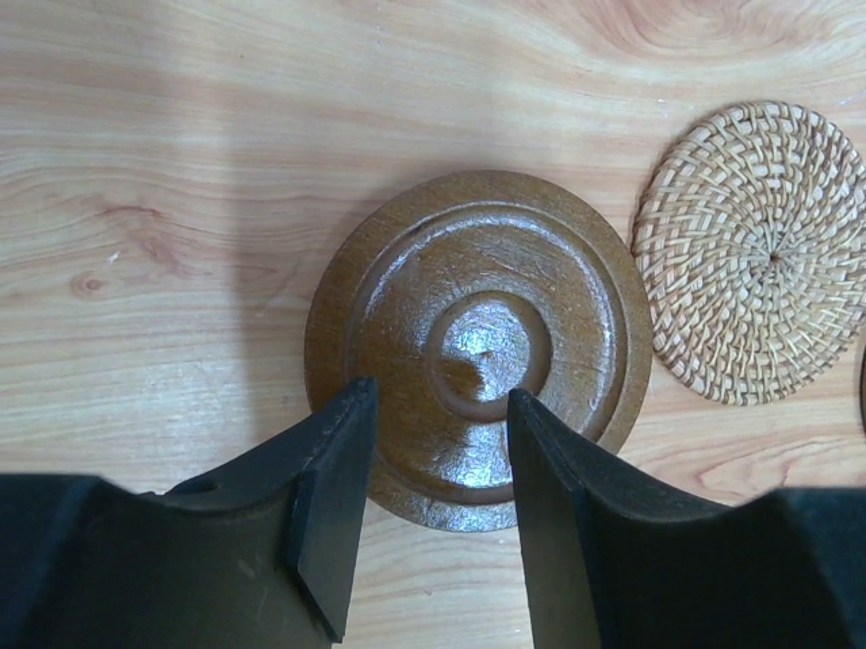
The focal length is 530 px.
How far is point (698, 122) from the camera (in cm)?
17.9
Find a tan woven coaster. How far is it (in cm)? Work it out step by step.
Pixel: (750, 253)
Opposite edges: (749, 104), (749, 403)
Size in pixels = 403 − 104 = 299 px
Physical size ≈ 10.6 cm
Depth = focal length × physical size / size in pixels = 530 × 10.6 / 299 = 18.8 cm
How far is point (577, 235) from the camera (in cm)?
15.6
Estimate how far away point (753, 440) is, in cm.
20.0
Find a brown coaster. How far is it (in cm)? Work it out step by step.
Pixel: (485, 284)
Opposite edges: (379, 416), (620, 239)
Size in pixels = √((620 − 379)² + (416 − 239)²) = 299 px
Physical size ≈ 9.0 cm
Depth = focal length × physical size / size in pixels = 530 × 9.0 / 299 = 16.0 cm
